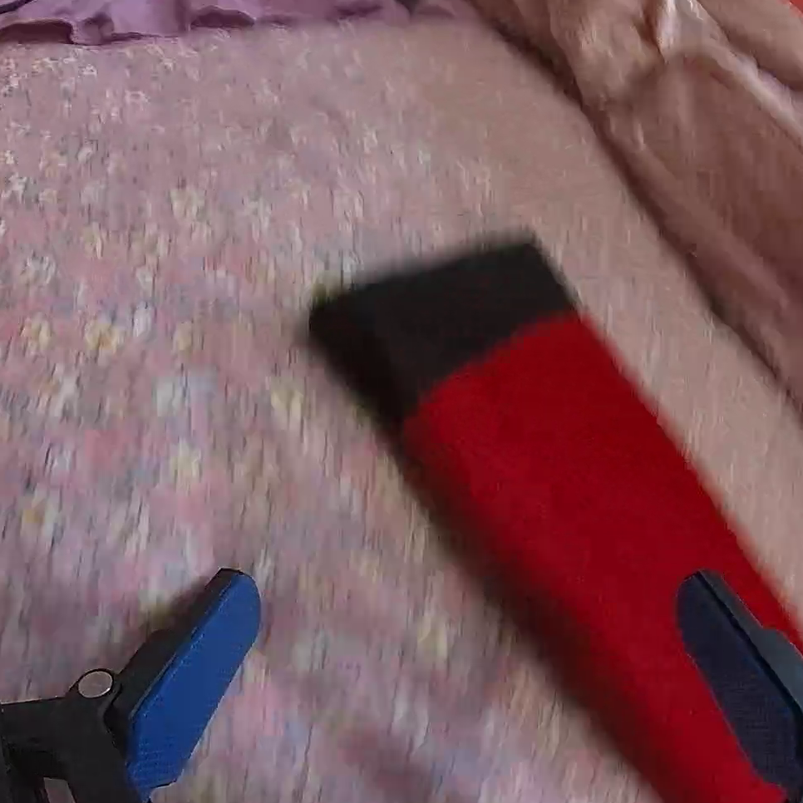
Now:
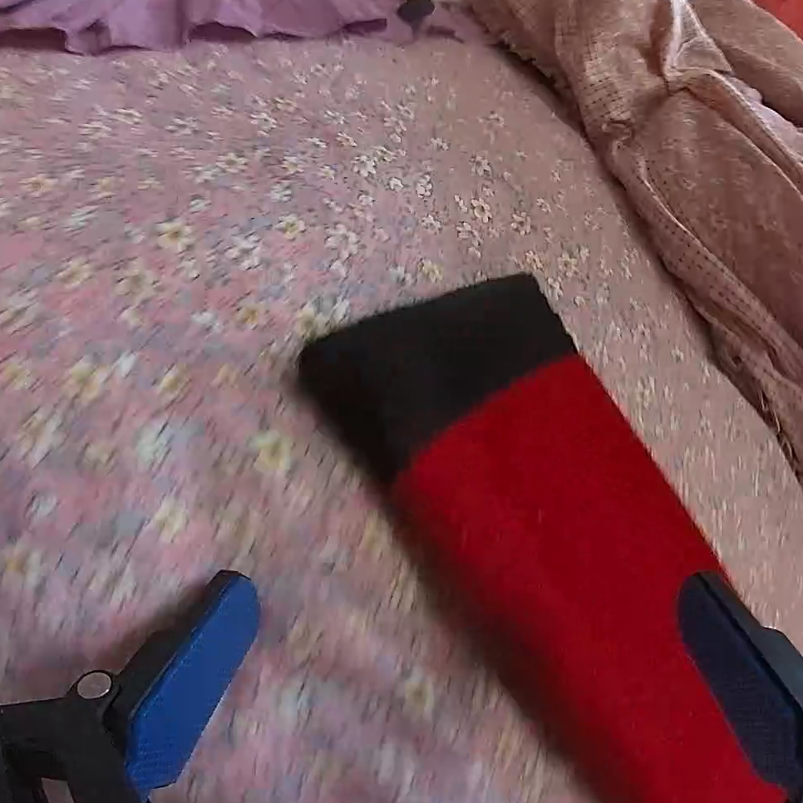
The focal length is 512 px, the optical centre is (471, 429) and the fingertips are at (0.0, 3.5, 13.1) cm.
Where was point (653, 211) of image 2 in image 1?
[652, 178]
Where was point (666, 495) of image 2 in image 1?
[672, 460]
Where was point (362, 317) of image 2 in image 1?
[369, 272]
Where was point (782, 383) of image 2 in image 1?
[788, 345]
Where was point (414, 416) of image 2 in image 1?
[421, 366]
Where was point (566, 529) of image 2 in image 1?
[575, 486]
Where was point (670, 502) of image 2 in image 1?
[676, 468]
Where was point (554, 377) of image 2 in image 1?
[558, 334]
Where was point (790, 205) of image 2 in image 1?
[789, 172]
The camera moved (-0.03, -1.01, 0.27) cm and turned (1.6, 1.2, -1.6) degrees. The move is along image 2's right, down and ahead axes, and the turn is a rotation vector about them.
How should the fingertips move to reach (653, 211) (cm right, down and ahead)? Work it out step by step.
Same point in image 1: (652, 178)
Lens distortion: too large to triangulate
Depth by eye: about 28.2 cm
Right of the camera: about 11.3 cm
Down from the camera: about -13.5 cm
Offset = (right, down, depth) - fingertips = (11.3, -13.5, 28.2) - (0.0, 3.5, 13.1) = (11.3, -17.0, 15.1) cm
Between the fingers? no
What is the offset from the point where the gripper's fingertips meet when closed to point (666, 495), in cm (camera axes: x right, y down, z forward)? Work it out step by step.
Same point in image 1: (672, 460)
Lens distortion: too large to triangulate
Depth by eye: about 17.4 cm
Right of the camera: about 7.0 cm
Down from the camera: about 2.4 cm
Offset = (right, down, depth) - fingertips = (7.0, 2.4, 17.4) - (0.0, 3.5, 13.1) = (7.0, -1.1, 4.3) cm
Between the fingers? no
